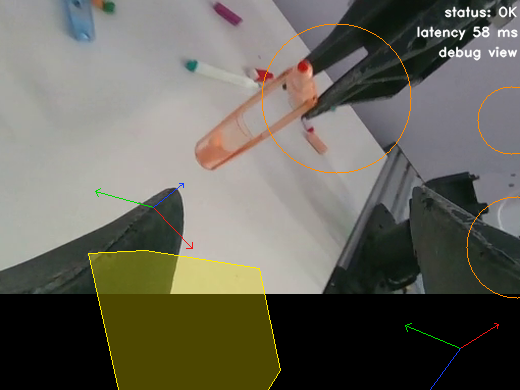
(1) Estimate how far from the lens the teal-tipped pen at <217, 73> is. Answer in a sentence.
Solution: The teal-tipped pen at <217, 73> lies at roughly 19.5 in from the camera.
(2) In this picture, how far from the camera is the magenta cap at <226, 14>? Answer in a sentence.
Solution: From where the picture was taken, the magenta cap at <226, 14> is about 23.0 in away.
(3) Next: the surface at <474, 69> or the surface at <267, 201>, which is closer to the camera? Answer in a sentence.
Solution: Weighing the surface at <474, 69> against the surface at <267, 201> for camera distance, the nearer is the surface at <267, 201>.
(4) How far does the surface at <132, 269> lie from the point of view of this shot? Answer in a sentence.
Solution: The z-distance from the camera to the surface at <132, 269> is 4.3 in.
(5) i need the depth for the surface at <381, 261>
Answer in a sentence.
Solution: The surface at <381, 261> appears at a camera distance of 19.8 in.
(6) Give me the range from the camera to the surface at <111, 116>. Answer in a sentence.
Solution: The camera is separated from the surface at <111, 116> by 14.6 in.
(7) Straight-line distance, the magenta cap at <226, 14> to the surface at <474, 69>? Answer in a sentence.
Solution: The distance from the magenta cap at <226, 14> to the surface at <474, 69> is 16.3 in.
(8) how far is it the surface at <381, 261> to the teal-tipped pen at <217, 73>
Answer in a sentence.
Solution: The estimated distance from the teal-tipped pen at <217, 73> to the surface at <381, 261> is 11.3 in.
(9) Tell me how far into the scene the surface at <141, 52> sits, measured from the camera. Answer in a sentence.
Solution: Judging by eye, the surface at <141, 52> is 17.2 in from the camera.
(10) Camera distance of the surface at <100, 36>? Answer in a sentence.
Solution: Judging by eye, the surface at <100, 36> is 16.1 in from the camera.
